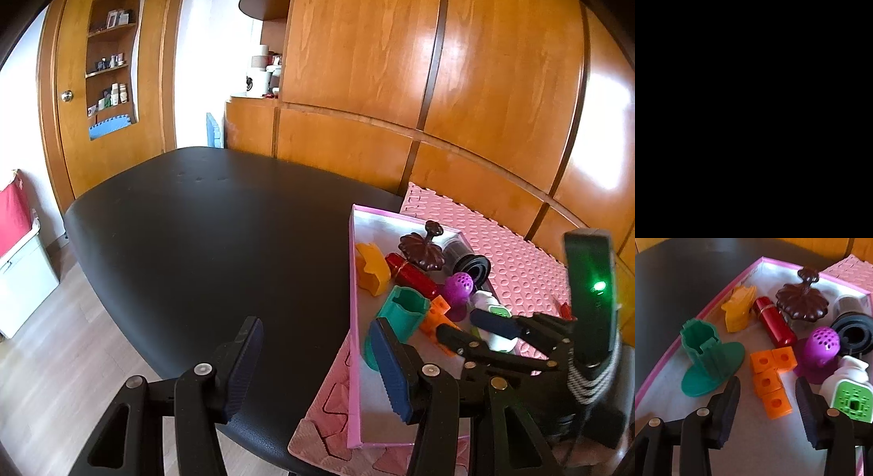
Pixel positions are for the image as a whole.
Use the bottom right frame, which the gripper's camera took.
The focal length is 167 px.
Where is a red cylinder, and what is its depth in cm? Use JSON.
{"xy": [775, 323], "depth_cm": 17.0}
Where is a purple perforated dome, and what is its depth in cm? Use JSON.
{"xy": [821, 351], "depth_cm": 14.0}
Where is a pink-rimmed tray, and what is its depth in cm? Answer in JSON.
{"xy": [706, 315], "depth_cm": 17.4}
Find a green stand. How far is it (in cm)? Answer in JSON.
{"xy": [709, 358], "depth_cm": 11.6}
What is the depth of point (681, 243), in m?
0.526
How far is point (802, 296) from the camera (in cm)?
18.1
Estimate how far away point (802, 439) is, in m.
0.120
